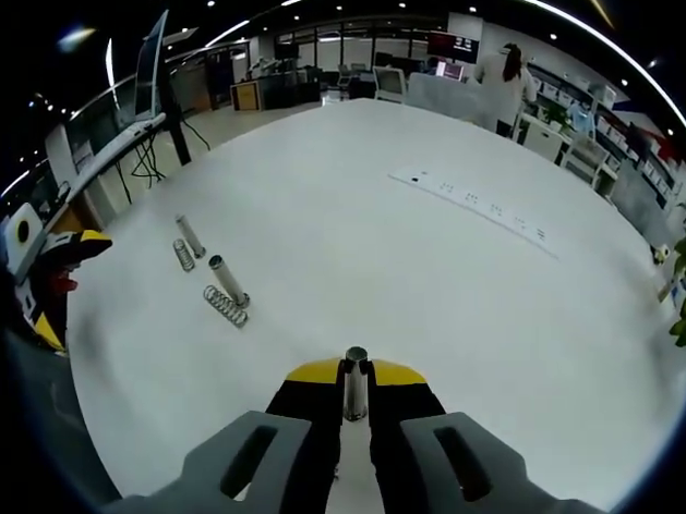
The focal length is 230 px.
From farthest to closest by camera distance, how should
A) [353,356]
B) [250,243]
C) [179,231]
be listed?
[179,231] → [250,243] → [353,356]

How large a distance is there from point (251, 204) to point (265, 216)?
0.134 ft

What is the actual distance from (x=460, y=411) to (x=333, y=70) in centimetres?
663.8

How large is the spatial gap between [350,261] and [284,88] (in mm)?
5367

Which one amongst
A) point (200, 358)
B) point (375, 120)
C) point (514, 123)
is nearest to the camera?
point (200, 358)

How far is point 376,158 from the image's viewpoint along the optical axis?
0.384m

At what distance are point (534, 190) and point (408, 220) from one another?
352mm

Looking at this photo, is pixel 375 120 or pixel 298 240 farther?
pixel 375 120

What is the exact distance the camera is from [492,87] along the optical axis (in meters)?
1.265

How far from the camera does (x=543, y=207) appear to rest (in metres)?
0.307

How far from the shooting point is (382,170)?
35.3 centimetres

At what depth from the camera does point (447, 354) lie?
16.0 cm

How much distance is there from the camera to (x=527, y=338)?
15.8cm

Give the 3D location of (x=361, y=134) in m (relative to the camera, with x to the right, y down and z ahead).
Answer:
(0.040, -0.283, 0.478)

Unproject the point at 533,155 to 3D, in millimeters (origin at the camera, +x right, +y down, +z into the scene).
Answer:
(647, -355, 529)

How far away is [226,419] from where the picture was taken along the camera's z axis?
12.6 centimetres

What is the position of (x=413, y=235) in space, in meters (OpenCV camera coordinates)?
(0.079, -0.024, 0.249)

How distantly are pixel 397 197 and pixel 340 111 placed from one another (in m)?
0.533

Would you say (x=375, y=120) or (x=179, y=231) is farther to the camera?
(x=375, y=120)

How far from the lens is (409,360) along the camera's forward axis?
0.522ft

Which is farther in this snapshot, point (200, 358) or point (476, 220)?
point (476, 220)

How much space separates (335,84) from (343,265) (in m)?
6.163

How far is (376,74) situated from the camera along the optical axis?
1.919 metres
